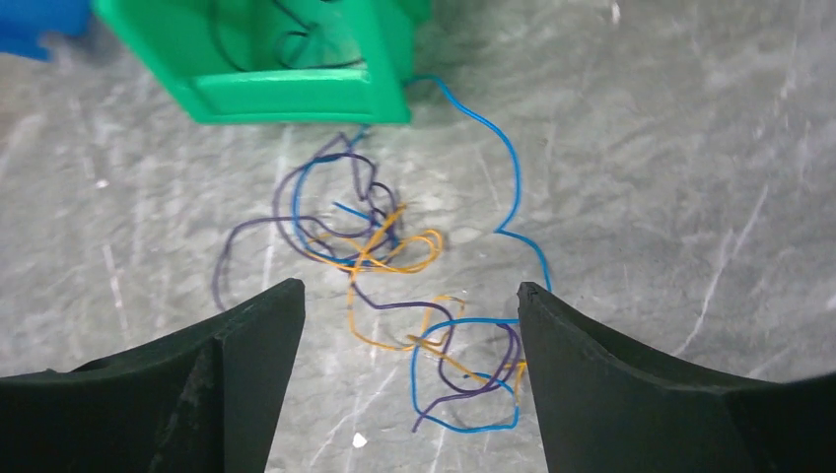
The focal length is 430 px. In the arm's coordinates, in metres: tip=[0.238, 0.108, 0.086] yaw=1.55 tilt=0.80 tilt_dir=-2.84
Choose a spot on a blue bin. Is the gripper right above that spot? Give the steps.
Blue bin: pixel (30, 22)
Spot straight below the gripper: (463, 253)
Gap right in the image ~ -0.249 m
Gap up in the image ~ 0.129 m
Image right, in the arm's axes = (cos(yaw), sin(yaw)) = (cos(1.55), sin(1.55)) = (0.021, 1.000)
Image up, in the arm's axes = (-sin(yaw), cos(yaw)) = (-1.000, 0.021)
Move = gap right * image right + gap up * image up = -0.249 * (0.021, 1.000) + 0.129 * (-1.000, 0.021) = (-0.134, -0.246) m
Goal = tip + move = (0.238, 0.108) + (-0.134, -0.246) = (0.104, -0.138) m
Length of the move = sqrt((-0.134)**2 + (-0.246)**2) = 0.280 m
Lined up (within 0.02 m)? 0.280 >= 0.02, so no
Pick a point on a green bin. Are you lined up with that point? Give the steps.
Green bin: pixel (253, 59)
Spot straight below the gripper: (463, 253)
Gap right in the image ~ -0.120 m
Gap up in the image ~ 0.106 m
Image right, in the arm's axes = (cos(yaw), sin(yaw)) = (cos(1.55), sin(1.55)) = (0.021, 1.000)
Image up, in the arm's axes = (-sin(yaw), cos(yaw)) = (-1.000, 0.021)
Move = gap right * image right + gap up * image up = -0.120 * (0.021, 1.000) + 0.106 * (-1.000, 0.021) = (-0.109, -0.118) m
Goal = tip + move = (0.238, 0.108) + (-0.109, -0.118) = (0.129, -0.010) m
Length of the move = sqrt((-0.109)**2 + (-0.118)**2) = 0.161 m
Lined up (within 0.02 m)? 0.161 >= 0.02, so no
